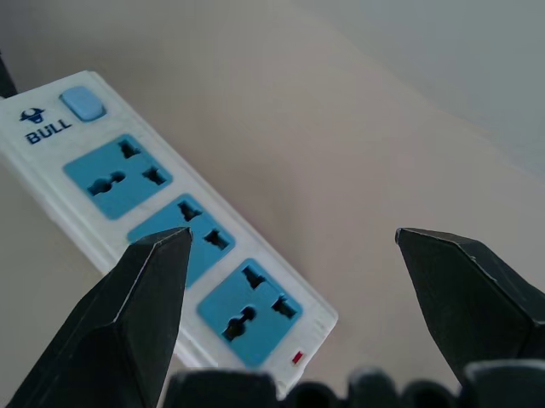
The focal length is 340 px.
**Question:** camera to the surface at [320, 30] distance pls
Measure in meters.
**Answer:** The surface at [320, 30] is at a depth of 0.299 m.

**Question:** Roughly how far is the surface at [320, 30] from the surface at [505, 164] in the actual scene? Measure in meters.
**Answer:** Taking depth into account, the surface at [320, 30] and the surface at [505, 164] are 0.191 m apart.

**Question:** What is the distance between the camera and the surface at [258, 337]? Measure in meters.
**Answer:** The camera is separated from the surface at [258, 337] by 0.132 m.

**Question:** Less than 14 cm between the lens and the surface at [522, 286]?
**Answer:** yes

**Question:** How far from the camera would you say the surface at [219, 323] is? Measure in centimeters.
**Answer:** The surface at [219, 323] sits 13.0 cm from the camera.

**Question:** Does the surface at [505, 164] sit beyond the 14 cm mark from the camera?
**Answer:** yes

